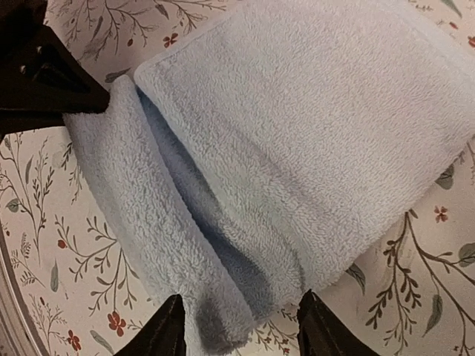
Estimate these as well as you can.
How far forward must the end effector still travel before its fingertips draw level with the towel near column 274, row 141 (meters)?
0.069

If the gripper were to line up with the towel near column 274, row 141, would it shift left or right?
right

